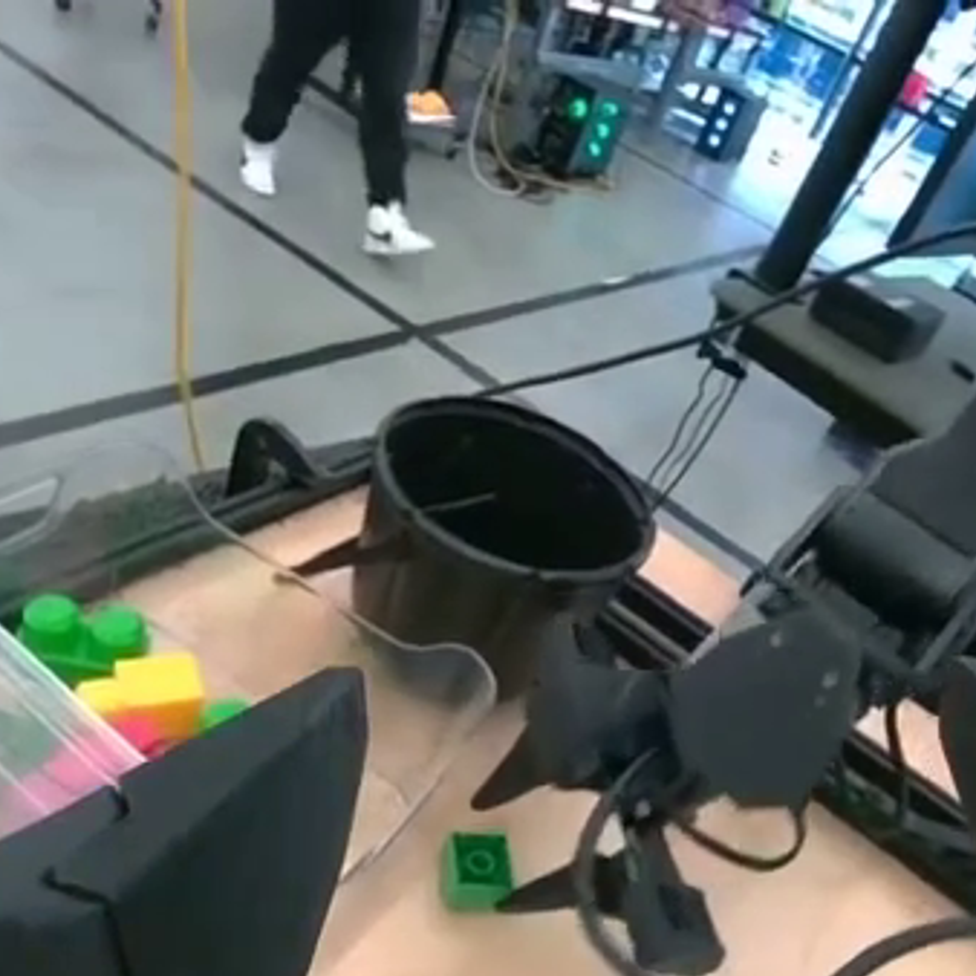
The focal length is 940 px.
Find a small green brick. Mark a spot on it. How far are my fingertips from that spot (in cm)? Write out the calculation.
Where the fingertips would meet: at (651, 693), depth ~ 11.0 cm
Small green brick: at (477, 856), depth ~ 48.1 cm
Ahead = object depth - fingertip depth = 48.1 - 11.0 = 37.1 cm
Right of the fingertips ~ -5.5 cm
Down from the fingertips ~ 14.9 cm
Straight-line distance = sqrt(ahead**2 + right**2 + down**2) = sqrt(37.1**2 + (-5.5)**2 + 14.9**2) = 40.4 cm
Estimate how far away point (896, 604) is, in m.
0.389
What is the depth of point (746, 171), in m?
5.418
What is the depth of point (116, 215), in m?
2.727
